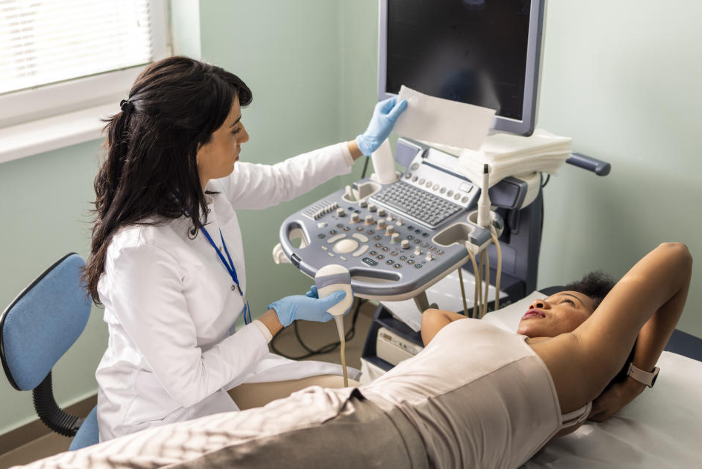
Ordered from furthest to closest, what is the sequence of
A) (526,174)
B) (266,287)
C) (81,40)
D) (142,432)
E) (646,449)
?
(266,287) → (81,40) → (526,174) → (646,449) → (142,432)

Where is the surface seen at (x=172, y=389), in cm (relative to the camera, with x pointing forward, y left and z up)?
(153, 34, -29)

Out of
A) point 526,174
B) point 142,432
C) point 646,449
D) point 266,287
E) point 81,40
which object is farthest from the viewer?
point 266,287

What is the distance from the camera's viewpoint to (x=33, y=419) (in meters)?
2.38

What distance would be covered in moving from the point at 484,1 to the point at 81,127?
1163mm

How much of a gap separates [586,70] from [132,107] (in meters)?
1.17

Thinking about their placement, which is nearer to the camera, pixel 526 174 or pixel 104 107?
pixel 526 174

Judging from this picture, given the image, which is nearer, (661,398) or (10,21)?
(661,398)

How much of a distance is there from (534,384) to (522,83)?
0.71 meters

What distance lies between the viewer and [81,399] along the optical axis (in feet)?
8.10

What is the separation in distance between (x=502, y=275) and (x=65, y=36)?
1378 millimetres

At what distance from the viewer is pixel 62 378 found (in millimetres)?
2400

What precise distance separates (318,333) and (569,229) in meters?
1.02

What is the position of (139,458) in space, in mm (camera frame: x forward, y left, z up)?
(1114, 290, -308)

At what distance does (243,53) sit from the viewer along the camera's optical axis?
2.46 m

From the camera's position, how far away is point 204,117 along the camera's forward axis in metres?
1.53

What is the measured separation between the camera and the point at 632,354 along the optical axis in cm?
159

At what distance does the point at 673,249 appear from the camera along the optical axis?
1507 mm

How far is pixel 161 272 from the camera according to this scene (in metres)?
1.52

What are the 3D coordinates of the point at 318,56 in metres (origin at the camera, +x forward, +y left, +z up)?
(2.66, 0.11, 0.59)

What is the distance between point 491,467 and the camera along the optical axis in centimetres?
135

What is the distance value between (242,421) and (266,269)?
1621 mm

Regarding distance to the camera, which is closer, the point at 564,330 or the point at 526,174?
the point at 564,330
